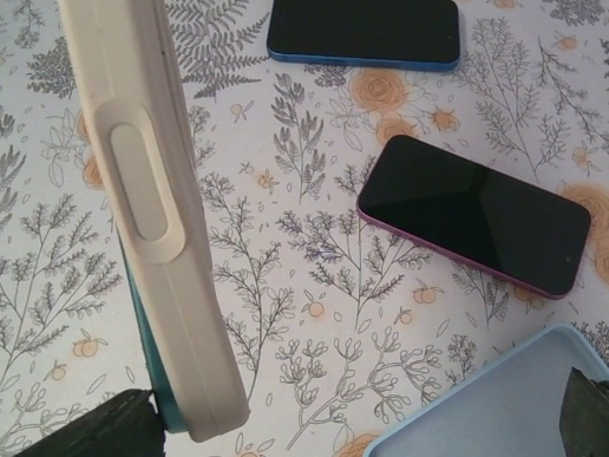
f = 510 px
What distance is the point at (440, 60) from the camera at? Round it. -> 37 cm, roughly.
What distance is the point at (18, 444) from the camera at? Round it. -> 29 cm from the camera.
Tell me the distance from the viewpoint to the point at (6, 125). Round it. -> It's about 38 cm away.
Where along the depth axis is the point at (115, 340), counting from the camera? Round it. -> Roughly 31 cm from the viewpoint.
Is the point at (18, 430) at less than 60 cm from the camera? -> yes
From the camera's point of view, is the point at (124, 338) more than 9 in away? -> yes
